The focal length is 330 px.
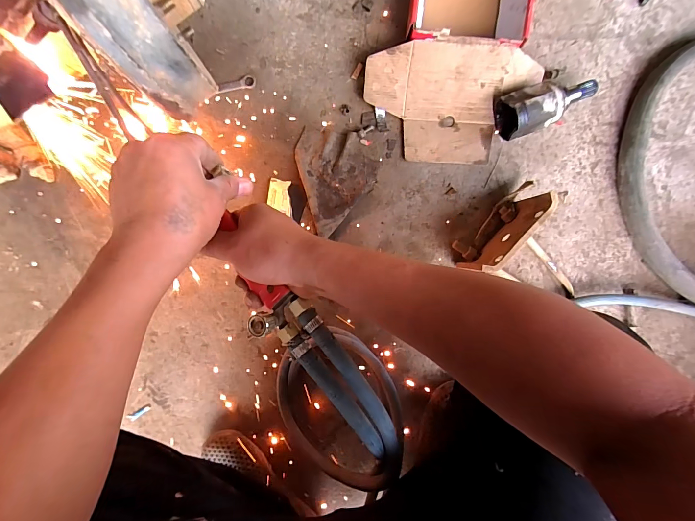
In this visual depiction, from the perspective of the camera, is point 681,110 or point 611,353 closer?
point 611,353

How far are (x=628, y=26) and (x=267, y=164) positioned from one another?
684 millimetres

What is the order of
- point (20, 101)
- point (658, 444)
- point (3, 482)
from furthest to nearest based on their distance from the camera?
point (20, 101), point (3, 482), point (658, 444)

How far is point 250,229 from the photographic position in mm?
292

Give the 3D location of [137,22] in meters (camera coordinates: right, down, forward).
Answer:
(-0.225, -0.255, 0.357)

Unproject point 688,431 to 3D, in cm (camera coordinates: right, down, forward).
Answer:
(16.4, 8.2, 16.0)

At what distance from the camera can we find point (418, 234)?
0.607 m

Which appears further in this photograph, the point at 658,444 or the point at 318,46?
the point at 318,46

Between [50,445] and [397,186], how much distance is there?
0.548 meters

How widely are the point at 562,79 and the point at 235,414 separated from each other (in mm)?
839

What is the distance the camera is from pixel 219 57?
592 millimetres

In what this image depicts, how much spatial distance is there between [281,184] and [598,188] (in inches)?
22.47

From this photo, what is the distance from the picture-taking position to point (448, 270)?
9.50 inches

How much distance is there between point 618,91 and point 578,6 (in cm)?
16.5

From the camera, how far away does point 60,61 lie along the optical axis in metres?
0.434

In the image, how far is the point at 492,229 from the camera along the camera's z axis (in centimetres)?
59.2

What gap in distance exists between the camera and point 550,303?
0.206 metres

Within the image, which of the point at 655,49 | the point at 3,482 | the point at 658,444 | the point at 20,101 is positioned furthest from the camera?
the point at 655,49

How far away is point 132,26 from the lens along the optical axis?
0.357 m

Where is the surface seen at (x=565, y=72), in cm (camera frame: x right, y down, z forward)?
(38.2, -33.0, 58.4)

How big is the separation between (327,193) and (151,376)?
47.1 centimetres

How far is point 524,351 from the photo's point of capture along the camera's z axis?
198 mm

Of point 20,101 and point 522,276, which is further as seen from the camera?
point 522,276
